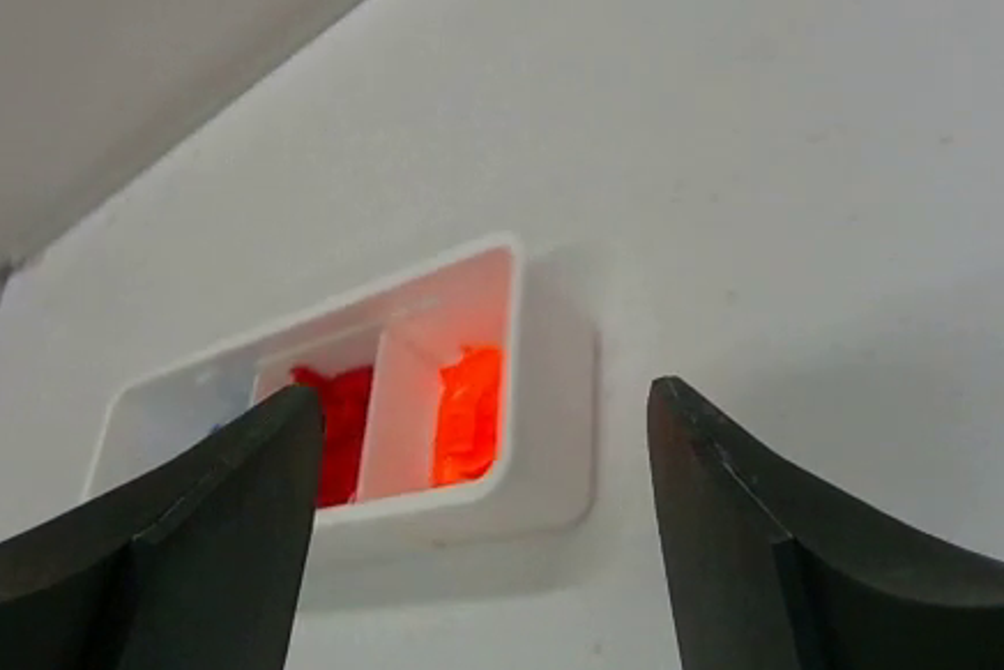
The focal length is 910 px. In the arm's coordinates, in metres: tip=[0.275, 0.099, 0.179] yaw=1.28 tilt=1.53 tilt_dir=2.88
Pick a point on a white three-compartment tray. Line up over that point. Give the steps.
White three-compartment tray: pixel (411, 323)
Where the gripper would land: (874, 620)
Offset right in the image ≈ -0.144 m
Offset up in the image ≈ 0.139 m
Image right, in the arm's axes = (cos(yaw), sin(yaw)) = (cos(1.28), sin(1.28)) = (0.287, 0.958)
Image up, in the arm's axes = (-sin(yaw), cos(yaw)) = (-0.958, 0.287)
Move = offset right × image right + offset up × image up = -0.144 × (0.287, 0.958) + 0.139 × (-0.958, 0.287) = (-0.174, -0.098) m
Target = tip + move = (0.275, 0.099) + (-0.174, -0.098) = (0.101, 0.001) m
Distance to move = √((-0.174)² + (-0.098)²) = 0.200 m
Lined up before moving (within 0.02 m)? 0.200 ≥ 0.02, so no
